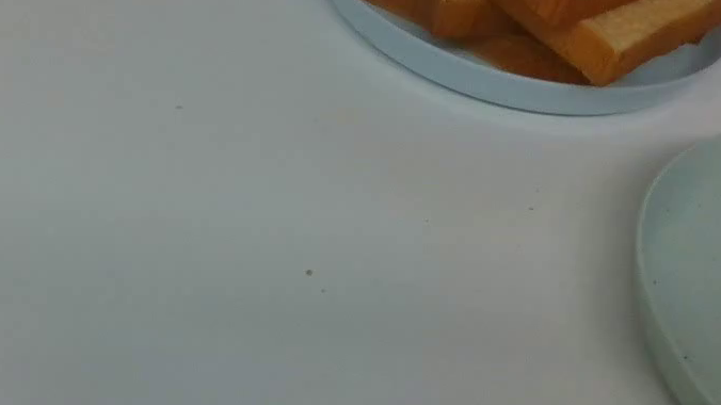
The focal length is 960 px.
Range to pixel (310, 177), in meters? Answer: Its depth is about 0.322 m.
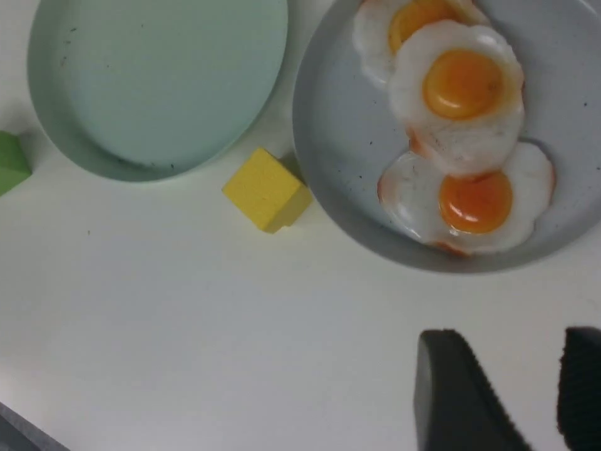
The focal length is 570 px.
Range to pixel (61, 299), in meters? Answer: Its depth is about 0.385 m.
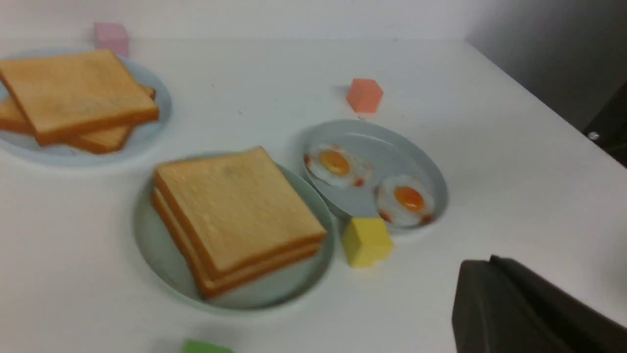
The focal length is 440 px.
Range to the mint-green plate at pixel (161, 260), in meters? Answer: Its depth is about 0.368 m.
